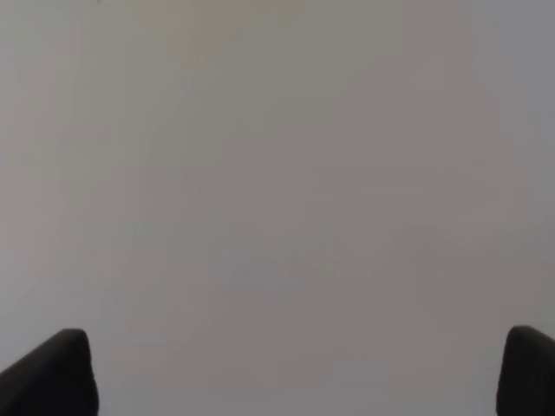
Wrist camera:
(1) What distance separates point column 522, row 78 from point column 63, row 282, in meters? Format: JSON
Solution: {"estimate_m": 0.36}
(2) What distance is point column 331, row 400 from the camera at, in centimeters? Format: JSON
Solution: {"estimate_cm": 37}
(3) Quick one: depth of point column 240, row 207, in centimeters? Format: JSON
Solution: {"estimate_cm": 38}
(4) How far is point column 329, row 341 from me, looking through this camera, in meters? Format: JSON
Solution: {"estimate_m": 0.38}
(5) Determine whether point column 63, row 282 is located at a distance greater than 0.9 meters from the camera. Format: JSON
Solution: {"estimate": false}
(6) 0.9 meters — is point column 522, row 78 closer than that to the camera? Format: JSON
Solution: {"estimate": true}
